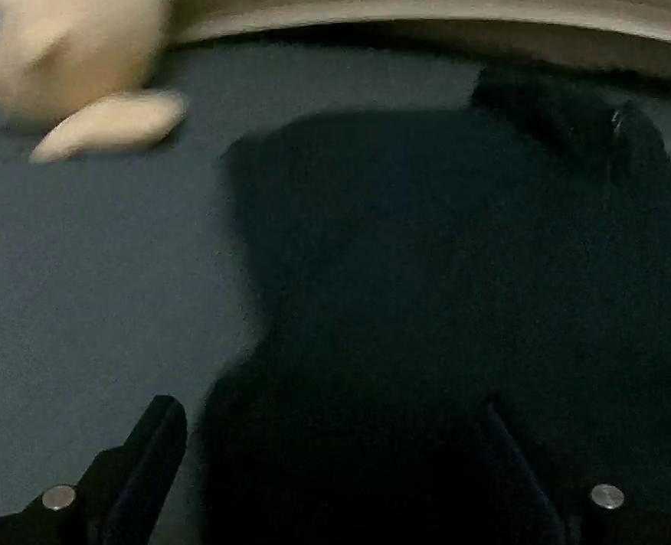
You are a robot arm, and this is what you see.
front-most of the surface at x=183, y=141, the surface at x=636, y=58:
the surface at x=183, y=141
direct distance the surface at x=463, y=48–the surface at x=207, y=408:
54.0 centimetres
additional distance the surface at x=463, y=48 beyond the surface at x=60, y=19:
26.6 centimetres
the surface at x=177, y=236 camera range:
27.3 centimetres
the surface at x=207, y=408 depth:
19.1 centimetres
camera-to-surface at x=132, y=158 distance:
33.5 centimetres
